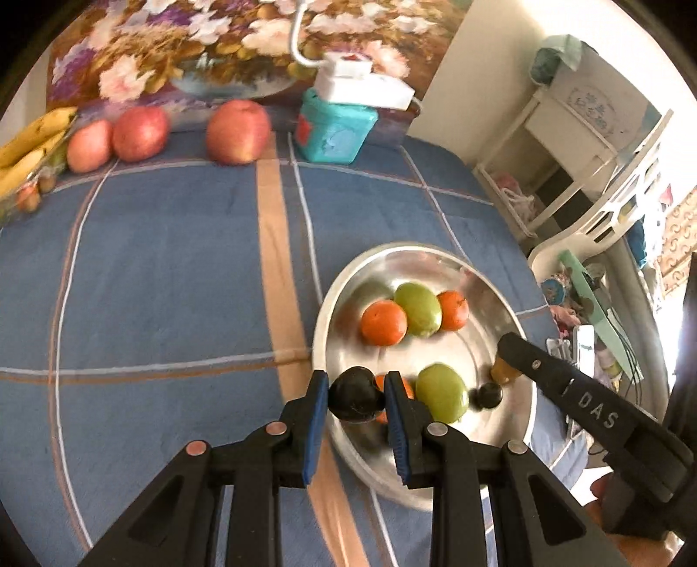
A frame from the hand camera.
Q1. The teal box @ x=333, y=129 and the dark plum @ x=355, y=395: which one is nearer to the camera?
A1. It looks like the dark plum is nearer.

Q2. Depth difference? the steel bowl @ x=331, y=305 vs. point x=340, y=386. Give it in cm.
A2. About 6.4cm further away.

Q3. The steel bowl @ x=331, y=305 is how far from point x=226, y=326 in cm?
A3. Somewhere around 7.9cm.

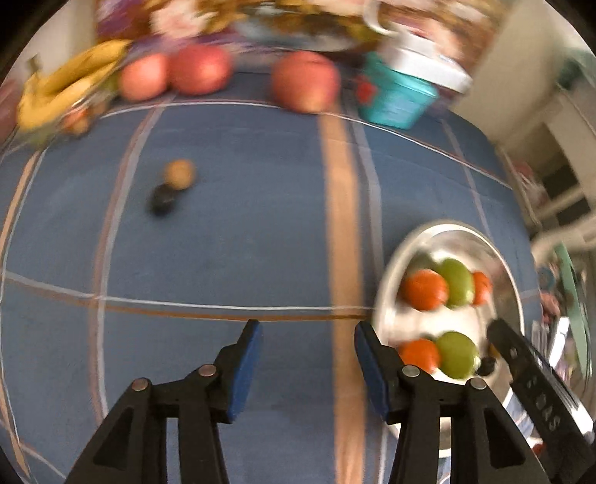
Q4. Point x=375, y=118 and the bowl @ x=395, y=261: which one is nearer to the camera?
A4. It looks like the bowl @ x=395, y=261 is nearer.

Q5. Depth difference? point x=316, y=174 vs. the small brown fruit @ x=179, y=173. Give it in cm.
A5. About 4.1cm further away.

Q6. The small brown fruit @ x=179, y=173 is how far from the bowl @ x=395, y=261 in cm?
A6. Somewhere around 18.6cm.

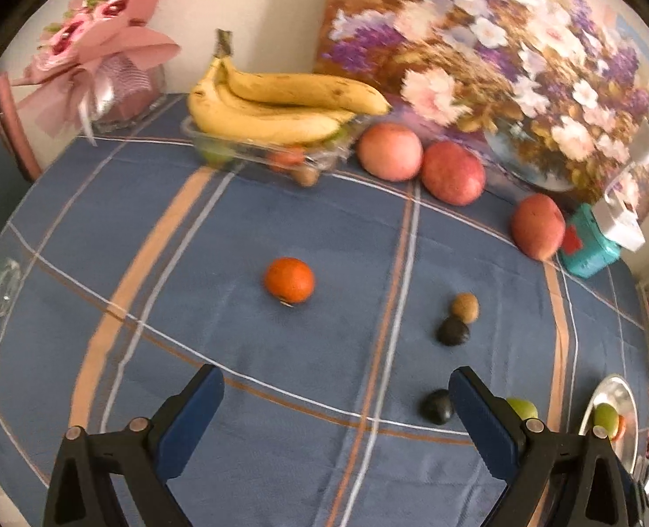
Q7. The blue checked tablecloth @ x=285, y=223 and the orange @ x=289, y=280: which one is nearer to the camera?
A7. It looks like the orange is nearer.

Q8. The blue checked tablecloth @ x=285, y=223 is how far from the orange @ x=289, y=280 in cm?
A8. Somewhere around 7.8cm.

